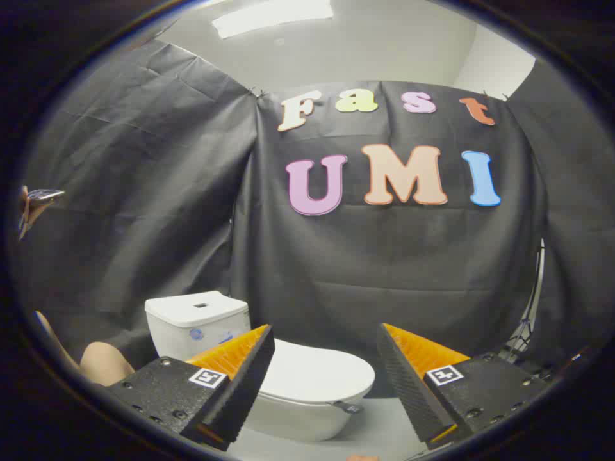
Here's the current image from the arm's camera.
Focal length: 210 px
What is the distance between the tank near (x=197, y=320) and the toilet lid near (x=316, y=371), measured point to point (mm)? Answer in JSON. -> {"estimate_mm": 355}
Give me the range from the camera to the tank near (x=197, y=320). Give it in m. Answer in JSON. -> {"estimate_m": 0.391}
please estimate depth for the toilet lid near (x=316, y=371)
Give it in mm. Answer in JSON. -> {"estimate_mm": 448}
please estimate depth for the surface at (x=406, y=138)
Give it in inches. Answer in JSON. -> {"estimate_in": 30.5}
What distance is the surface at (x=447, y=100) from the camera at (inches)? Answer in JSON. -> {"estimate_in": 28.1}
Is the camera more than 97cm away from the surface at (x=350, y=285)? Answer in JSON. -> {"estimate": false}
